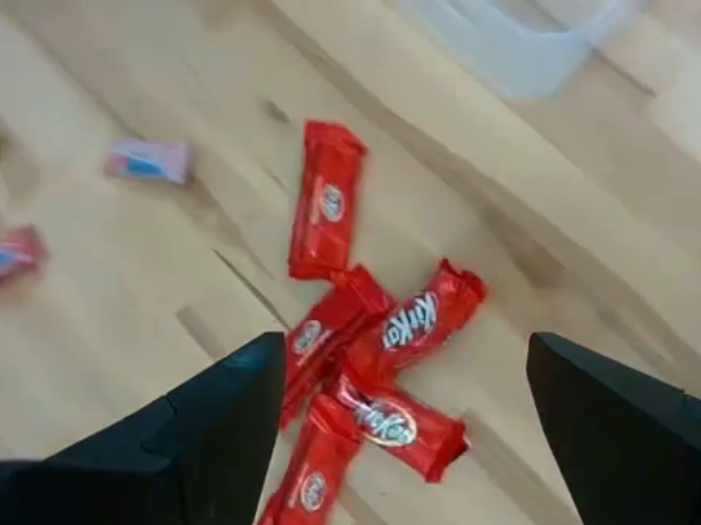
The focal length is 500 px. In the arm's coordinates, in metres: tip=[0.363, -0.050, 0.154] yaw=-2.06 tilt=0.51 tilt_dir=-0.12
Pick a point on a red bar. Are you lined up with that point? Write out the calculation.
Red bar: at (409, 322)
Spot straight below the gripper: (453, 347)
Gap right in the picture ~ -0.021 m
Gap up in the picture ~ 0.012 m
Picture right, in the arm's axes = (cos(yaw), sin(yaw)) = (cos(-2.06), sin(-2.06)) = (-0.470, -0.883)
Picture up, in the arm's axes = (-sin(yaw), cos(yaw)) = (0.883, -0.470)
Move = gap right * picture right + gap up * picture up = -0.021 * (-0.470, -0.883) + 0.012 * (0.883, -0.470) = (0.020, 0.013) m
New position = tip + move = (0.363, -0.050) + (0.020, 0.013) = (0.383, -0.037) m
Distance to move = sqrt(0.020**2 + 0.013**2) = 0.024 m
Lined up (within 0.02 m)? 0.024 >= 0.02, so no
